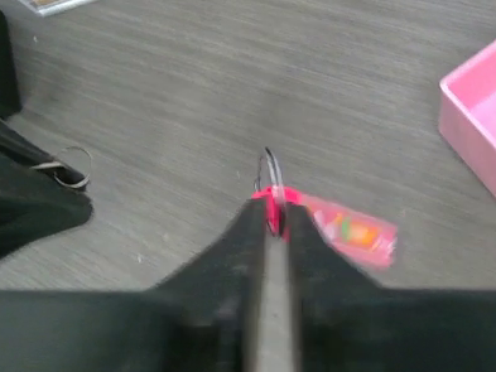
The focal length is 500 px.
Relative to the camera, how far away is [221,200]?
32.1 cm

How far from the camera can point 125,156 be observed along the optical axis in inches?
13.87

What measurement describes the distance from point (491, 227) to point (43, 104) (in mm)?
328

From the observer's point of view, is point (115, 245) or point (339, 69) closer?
point (339, 69)

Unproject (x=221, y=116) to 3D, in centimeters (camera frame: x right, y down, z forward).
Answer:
(-1.7, -4.7, 33.4)

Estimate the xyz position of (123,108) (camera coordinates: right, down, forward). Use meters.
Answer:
(-0.090, -0.056, 0.362)

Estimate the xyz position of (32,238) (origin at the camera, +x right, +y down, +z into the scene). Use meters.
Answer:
(-0.094, 0.023, 0.225)

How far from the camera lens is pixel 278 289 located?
297 mm

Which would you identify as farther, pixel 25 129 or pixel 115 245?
pixel 25 129

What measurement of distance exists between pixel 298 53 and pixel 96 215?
0.581ft

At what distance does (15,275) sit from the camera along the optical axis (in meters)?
0.362

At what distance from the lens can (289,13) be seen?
0.334m

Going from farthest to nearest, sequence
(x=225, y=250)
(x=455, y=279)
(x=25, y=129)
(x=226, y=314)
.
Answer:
(x=25, y=129)
(x=455, y=279)
(x=225, y=250)
(x=226, y=314)

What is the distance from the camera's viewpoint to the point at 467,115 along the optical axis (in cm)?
21.2

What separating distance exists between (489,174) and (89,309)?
248 mm

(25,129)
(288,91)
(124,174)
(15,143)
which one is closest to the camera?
(15,143)

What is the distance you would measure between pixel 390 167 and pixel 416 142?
0.070ft

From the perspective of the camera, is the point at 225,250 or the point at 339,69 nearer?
the point at 225,250

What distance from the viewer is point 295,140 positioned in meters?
0.313

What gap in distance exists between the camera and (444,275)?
0.878 ft

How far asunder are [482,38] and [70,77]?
296 millimetres

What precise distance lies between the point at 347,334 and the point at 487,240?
253 millimetres

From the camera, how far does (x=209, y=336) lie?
2.21 inches
